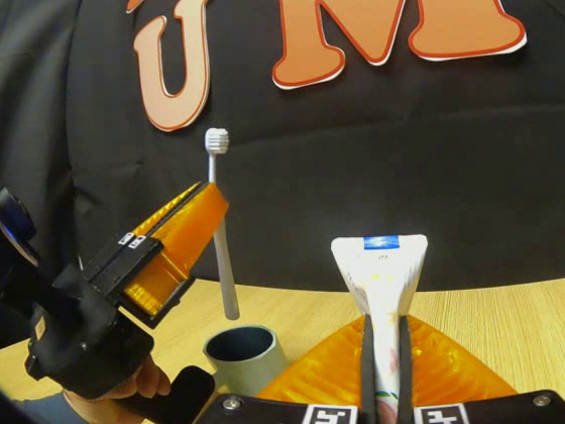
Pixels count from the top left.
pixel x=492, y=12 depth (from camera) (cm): 24.7
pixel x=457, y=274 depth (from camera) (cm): 42.3
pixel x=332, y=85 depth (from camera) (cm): 40.1
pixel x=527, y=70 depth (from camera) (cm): 26.0
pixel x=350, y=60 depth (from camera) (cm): 37.4
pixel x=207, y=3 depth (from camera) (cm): 46.3
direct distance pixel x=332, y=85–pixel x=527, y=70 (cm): 25.6
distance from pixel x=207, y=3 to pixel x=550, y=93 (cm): 57.5
